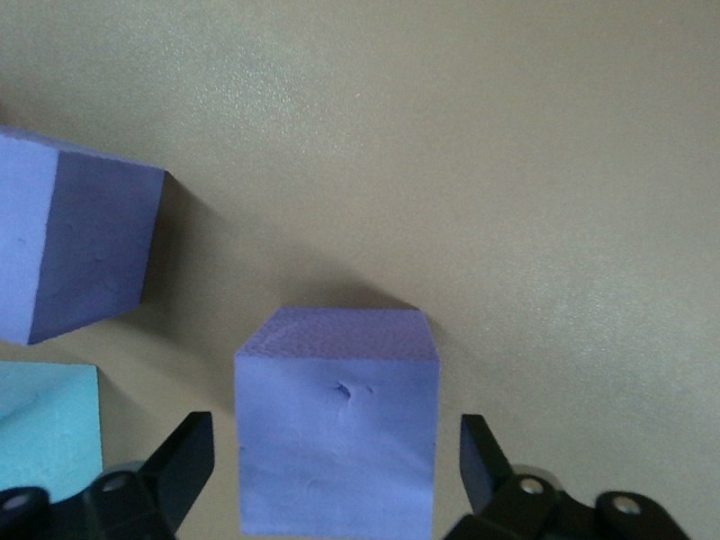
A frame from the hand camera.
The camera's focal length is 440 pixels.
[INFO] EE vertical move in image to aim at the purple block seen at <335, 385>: up
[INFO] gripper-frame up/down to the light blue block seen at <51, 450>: 6 mm down
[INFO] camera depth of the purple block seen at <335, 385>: 126 mm
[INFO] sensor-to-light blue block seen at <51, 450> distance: 167 mm
